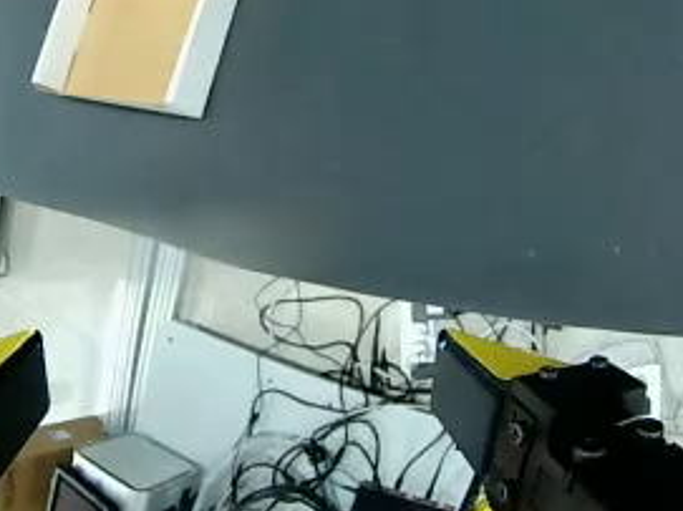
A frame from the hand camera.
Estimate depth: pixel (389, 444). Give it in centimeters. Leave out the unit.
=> 102.7
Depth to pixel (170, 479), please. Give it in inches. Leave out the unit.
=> 42.1
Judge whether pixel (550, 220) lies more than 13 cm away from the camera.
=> Yes
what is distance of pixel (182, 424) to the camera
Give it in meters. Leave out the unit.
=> 1.209
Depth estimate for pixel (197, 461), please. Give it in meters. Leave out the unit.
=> 1.186
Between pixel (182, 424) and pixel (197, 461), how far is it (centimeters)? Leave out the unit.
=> 10.2
